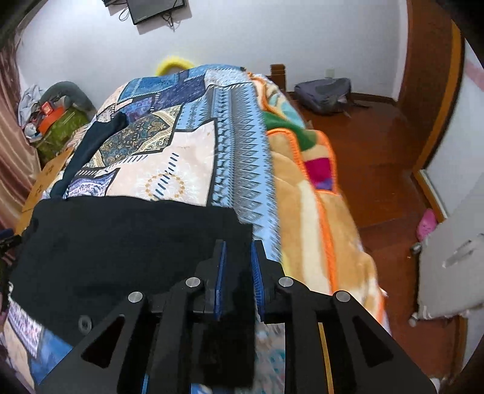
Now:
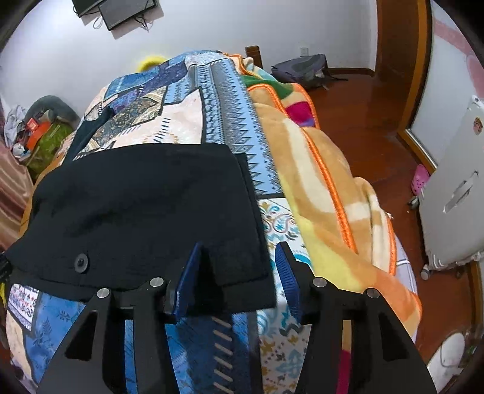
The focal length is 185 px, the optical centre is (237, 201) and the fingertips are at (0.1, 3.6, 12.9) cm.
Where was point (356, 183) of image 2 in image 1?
[359, 265]
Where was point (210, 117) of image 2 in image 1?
[222, 161]
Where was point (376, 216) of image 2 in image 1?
[370, 301]
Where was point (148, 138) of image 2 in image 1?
[152, 181]
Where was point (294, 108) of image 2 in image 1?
[314, 165]
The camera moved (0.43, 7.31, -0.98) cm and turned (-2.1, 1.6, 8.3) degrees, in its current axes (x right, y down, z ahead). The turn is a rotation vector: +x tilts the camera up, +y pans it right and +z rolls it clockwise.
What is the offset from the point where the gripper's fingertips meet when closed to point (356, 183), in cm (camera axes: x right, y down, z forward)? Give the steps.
Match in image 1: (359, 265)
Lens distortion: too large to triangulate
Depth ≈ 19.3 cm
Right of the camera ≈ 14.6 cm
Down from the camera ≈ -2.2 cm
From the fingertips = (right, down, depth) - fingertips = (14.6, -2.2, 19.3) - (0.1, 3.6, 12.9) = (14.5, -5.8, 6.4) cm
Between the fingers? no
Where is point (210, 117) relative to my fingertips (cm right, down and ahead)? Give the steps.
Match in image 1: (222, 161)
Lens distortion: too large to triangulate
Depth ≈ 28.3 cm
Right of the camera ≈ -4.4 cm
Down from the camera ≈ -14.0 cm
From the fingertips = (right, down, depth) - fingertips = (-4.4, -14.0, 28.3) - (0.1, 3.6, 12.9) = (-4.5, -17.6, 15.4) cm
Between the fingers? no
